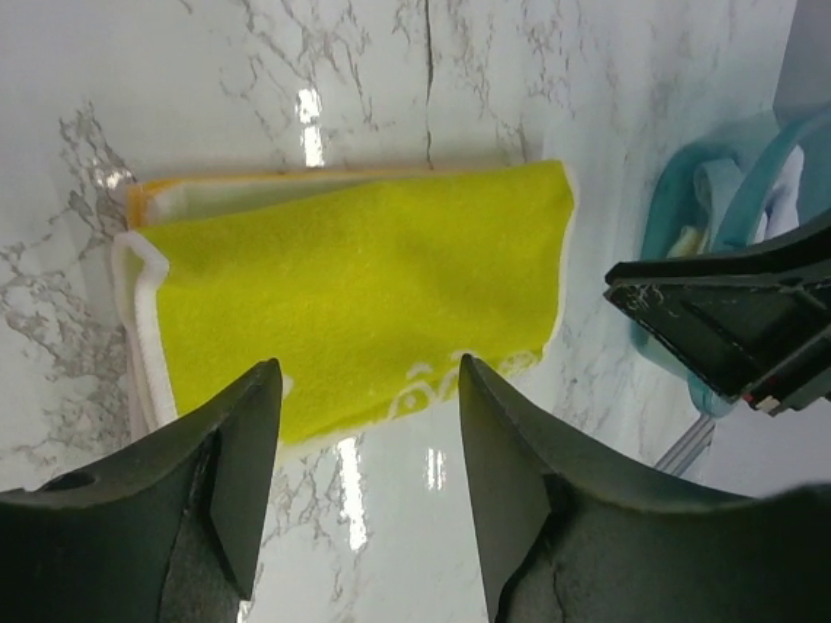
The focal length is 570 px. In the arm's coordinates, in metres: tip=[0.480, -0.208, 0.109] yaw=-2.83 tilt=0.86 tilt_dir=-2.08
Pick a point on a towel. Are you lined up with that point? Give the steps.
Towel: at (366, 285)
Spot straight below the gripper: (231, 294)
Gap right in the picture ≈ 0.064 m
Gap up in the picture ≈ -0.011 m
Picture right, in the arm's axes = (cos(yaw), sin(yaw)) = (cos(-2.83), sin(-2.83)) = (-0.952, -0.307)
Picture up, in the arm's axes = (-sin(yaw), cos(yaw)) = (0.307, -0.952)
Move = gap right × picture right + gap up × picture up = 0.064 × (-0.952, -0.307) + (-0.011) × (0.307, -0.952) = (-0.064, -0.009) m
Target = tip + move = (0.480, -0.208) + (-0.064, -0.009) = (0.416, -0.217) m
Distance to move = √((-0.064)² + (-0.009)²) = 0.065 m
Lined up (within 0.02 m)? 0.065 ≥ 0.02, so no
